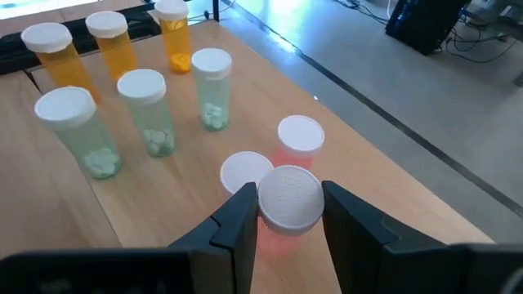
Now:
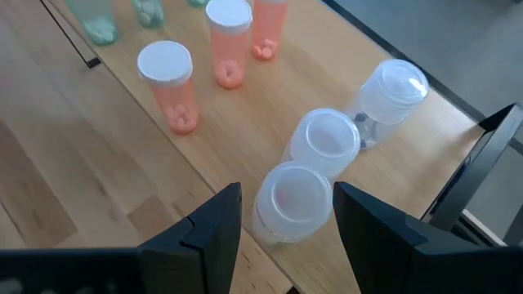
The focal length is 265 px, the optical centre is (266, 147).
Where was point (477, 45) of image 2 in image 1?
[487, 126]
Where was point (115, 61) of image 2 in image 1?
[109, 196]
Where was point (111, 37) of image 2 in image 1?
[112, 170]
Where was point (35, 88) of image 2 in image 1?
[34, 188]
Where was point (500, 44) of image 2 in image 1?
[510, 126]
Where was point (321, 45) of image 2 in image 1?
[349, 179]
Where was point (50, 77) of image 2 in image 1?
[52, 177]
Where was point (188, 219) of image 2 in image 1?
on the gripper
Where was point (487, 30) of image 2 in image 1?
[494, 113]
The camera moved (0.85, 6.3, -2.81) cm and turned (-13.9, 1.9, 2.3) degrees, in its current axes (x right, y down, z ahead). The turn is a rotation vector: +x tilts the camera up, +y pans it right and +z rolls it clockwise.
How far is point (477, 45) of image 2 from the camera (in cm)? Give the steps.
Match in image 1: (487, 126)
Lens distortion: small
Without the rotation = (487, 126) rotated by (13.9, -1.9, -2.3) degrees = (481, 51)
Shift in y = 51 − 45 = 6 px, too small to triangulate
Depth by eye ≈ 182.4 cm
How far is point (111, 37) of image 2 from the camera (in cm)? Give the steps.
Match in image 1: (112, 170)
Lens distortion: small
Without the rotation = (112, 170) rotated by (13.9, -1.9, -2.3) degrees = (99, 112)
Shift in y = 112 − 37 = 75 px
Pixels from centre = 112 − 147 = -35 px
Depth = (focal length × move down − pixels from centre × move ahead) / shift = (265 × 6.3 − (-35) × (-2.81)) / 75 = (1669.5 − 98.35) / 75 = 1571.15 / 75 = 20.9 cm
